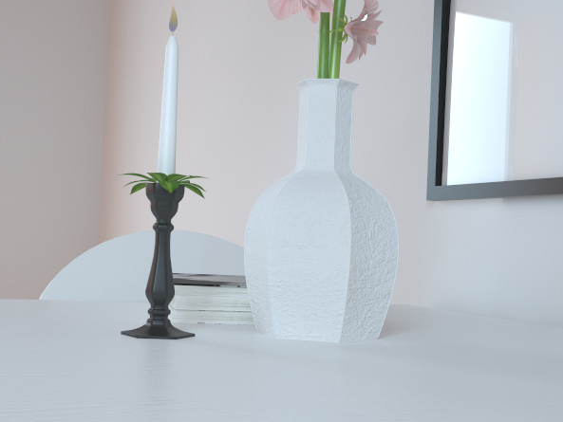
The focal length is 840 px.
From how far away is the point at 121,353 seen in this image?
24.2 inches

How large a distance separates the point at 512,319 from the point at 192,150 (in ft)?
4.56

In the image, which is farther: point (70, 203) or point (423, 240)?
point (70, 203)

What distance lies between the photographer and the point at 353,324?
75cm

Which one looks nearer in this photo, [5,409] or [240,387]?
[5,409]

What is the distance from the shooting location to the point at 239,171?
2028 mm

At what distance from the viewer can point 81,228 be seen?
3.32 m

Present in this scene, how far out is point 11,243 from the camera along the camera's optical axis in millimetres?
3205

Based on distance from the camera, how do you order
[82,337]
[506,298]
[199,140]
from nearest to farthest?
[82,337] < [506,298] < [199,140]

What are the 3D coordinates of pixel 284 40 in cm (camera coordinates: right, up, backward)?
(1, 37, -184)

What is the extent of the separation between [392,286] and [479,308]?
0.45 m

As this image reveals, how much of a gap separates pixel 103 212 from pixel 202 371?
2.82 m

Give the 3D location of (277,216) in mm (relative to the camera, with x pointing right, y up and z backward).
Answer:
(-3, -5, -749)

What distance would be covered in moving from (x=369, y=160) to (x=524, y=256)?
0.43 metres

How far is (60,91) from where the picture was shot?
329cm

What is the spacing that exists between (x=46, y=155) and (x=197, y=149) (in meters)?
1.17

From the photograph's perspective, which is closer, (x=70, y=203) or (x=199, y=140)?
(x=199, y=140)

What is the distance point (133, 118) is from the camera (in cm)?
296

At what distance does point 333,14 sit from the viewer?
81cm

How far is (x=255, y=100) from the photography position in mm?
1963

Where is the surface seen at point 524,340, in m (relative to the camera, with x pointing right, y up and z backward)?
(0.24, -0.13, -0.83)

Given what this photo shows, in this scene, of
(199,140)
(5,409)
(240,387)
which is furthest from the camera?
(199,140)

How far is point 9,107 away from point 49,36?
1.06 feet
